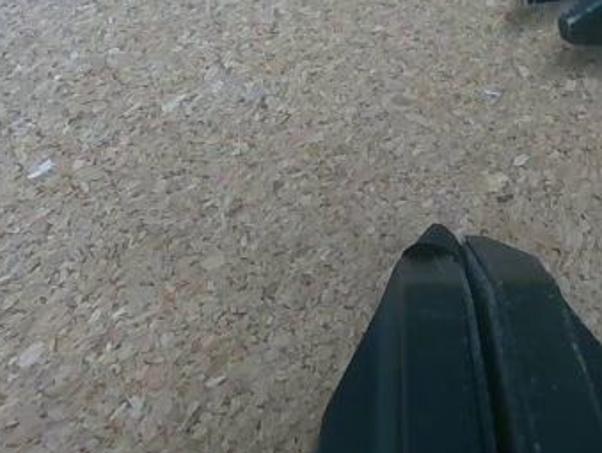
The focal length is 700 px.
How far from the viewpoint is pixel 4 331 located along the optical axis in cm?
10.8

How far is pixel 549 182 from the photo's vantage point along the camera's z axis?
11.6cm

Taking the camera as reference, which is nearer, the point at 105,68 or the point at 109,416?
the point at 109,416

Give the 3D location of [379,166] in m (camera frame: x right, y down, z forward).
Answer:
(0.014, -0.010, 0.121)

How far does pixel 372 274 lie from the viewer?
108mm

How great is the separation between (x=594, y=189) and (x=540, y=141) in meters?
0.014

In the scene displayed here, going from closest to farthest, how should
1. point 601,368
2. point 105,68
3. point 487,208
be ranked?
point 601,368
point 487,208
point 105,68

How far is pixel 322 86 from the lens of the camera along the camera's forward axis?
135 millimetres

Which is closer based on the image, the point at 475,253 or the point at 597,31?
the point at 475,253

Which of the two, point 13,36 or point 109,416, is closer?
point 109,416

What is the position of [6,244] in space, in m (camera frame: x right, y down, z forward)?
(-0.046, 0.003, 0.118)

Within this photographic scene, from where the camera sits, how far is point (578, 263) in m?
0.105

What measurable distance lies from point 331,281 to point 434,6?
2.90 inches

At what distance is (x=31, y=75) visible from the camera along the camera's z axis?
14.3 centimetres

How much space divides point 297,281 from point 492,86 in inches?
2.22

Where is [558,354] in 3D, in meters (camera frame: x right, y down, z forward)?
(0.026, 0.013, 0.068)

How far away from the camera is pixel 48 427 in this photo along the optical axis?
0.321 feet

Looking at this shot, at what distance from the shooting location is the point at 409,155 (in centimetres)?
12.2

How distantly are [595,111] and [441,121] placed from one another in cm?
3.0

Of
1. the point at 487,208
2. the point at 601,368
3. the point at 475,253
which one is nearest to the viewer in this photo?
the point at 601,368

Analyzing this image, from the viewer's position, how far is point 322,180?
0.120 meters
